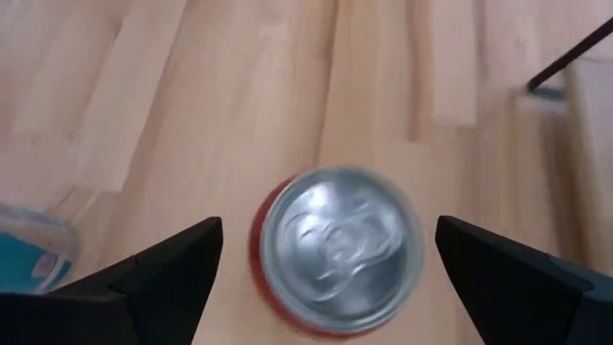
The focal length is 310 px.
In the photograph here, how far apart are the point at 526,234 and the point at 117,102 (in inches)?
13.38

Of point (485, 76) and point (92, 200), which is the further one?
point (485, 76)

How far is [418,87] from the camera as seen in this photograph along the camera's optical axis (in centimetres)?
27.6

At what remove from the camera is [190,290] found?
3.16 inches

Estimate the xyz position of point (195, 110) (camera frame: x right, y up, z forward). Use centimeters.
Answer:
(-8.6, 5.1, 24.6)

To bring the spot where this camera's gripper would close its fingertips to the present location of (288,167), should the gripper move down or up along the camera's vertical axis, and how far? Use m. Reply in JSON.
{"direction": "up", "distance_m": 0.024}

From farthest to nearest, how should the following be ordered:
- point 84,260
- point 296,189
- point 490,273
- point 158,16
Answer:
point 158,16 > point 84,260 > point 296,189 > point 490,273

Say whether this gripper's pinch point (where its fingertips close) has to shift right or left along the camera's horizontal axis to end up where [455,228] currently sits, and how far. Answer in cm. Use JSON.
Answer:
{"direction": "right", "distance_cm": 3.6}

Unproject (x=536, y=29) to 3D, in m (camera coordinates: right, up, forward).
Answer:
(0.239, 0.150, 0.315)

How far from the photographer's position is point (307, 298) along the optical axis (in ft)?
0.328

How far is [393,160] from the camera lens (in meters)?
0.251

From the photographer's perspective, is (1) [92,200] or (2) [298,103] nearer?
(1) [92,200]

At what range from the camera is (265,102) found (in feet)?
0.837

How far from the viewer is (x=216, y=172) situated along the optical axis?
0.761ft

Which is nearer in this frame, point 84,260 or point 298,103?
point 84,260

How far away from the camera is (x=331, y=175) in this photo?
11.2cm

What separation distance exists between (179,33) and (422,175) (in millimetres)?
239

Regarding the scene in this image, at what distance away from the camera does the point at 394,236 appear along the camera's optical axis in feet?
0.352

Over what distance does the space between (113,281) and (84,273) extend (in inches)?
7.14

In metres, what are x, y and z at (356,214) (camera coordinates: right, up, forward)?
(0.018, -0.014, 0.109)

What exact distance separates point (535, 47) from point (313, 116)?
0.244 meters

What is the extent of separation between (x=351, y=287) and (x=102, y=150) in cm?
21.5

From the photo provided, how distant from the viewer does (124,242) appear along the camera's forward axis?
0.686ft

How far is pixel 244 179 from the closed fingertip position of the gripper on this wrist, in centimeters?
13.6

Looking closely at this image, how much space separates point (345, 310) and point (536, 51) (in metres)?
0.344

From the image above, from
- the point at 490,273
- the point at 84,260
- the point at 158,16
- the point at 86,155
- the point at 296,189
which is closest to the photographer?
the point at 490,273

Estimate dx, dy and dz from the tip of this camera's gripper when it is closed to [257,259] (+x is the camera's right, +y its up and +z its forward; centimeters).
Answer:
(-4.4, -4.0, 10.7)
